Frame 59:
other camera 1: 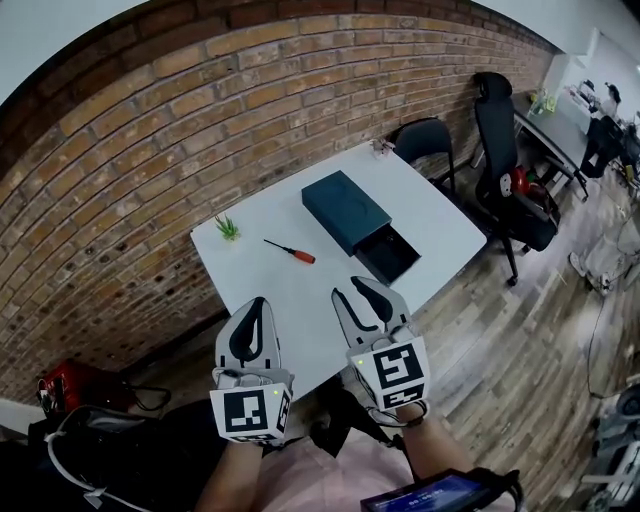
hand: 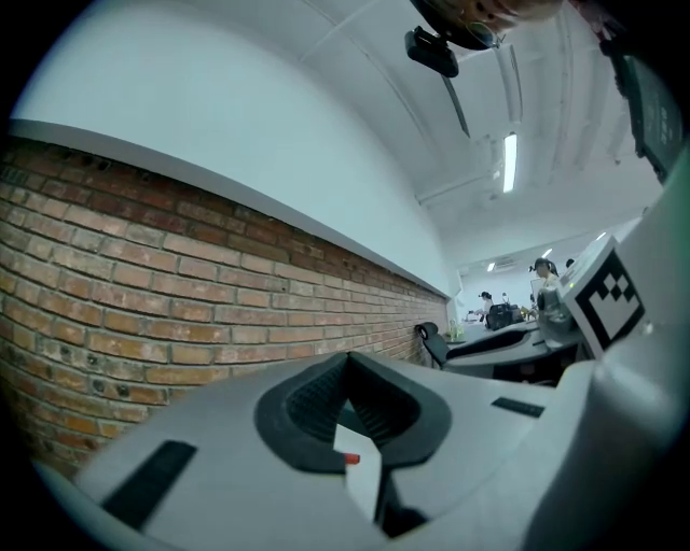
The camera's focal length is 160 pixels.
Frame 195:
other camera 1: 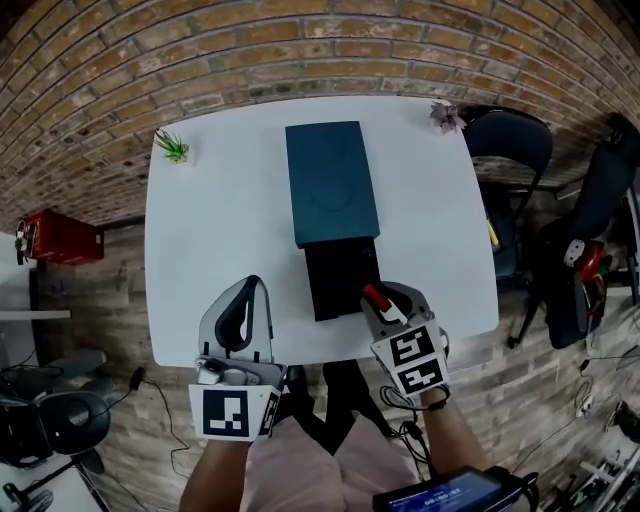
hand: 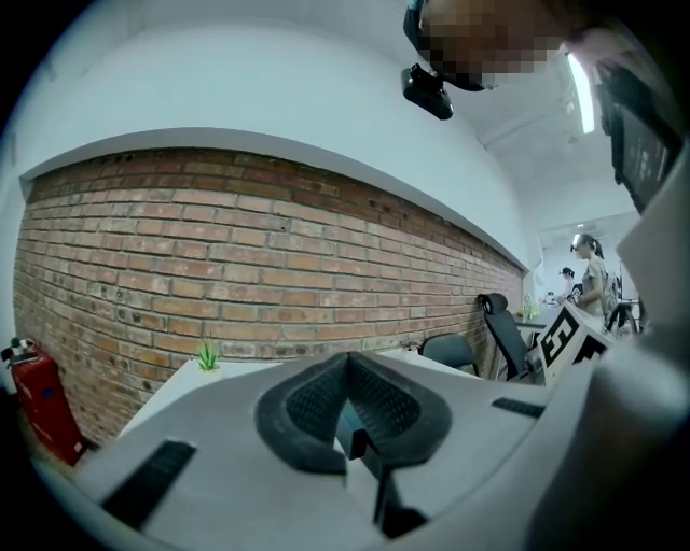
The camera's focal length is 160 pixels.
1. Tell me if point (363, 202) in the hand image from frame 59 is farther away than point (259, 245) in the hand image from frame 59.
Yes
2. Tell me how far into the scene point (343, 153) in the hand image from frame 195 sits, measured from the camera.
Depth: 45 centimeters.
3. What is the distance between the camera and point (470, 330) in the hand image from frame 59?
The camera is 245 centimeters from point (470, 330) in the hand image from frame 59.
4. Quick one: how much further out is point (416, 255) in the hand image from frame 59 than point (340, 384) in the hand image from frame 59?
The gap is 133 centimeters.
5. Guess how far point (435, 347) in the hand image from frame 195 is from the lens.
Somewhere near 67 centimeters.
